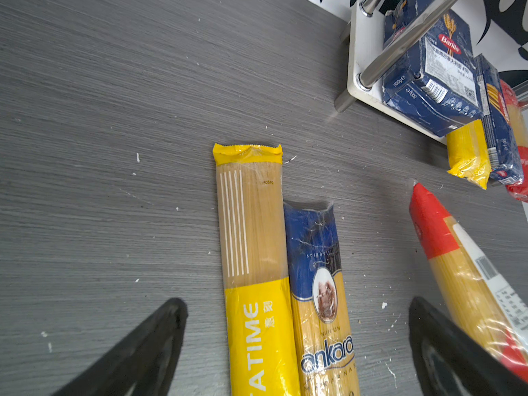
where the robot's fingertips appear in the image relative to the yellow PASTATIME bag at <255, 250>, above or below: Below.
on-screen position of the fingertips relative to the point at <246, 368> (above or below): Above.
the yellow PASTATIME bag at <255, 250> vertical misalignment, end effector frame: 0.086 m down.
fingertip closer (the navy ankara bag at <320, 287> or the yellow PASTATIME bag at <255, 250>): The yellow PASTATIME bag.
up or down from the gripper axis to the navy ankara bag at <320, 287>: Down.
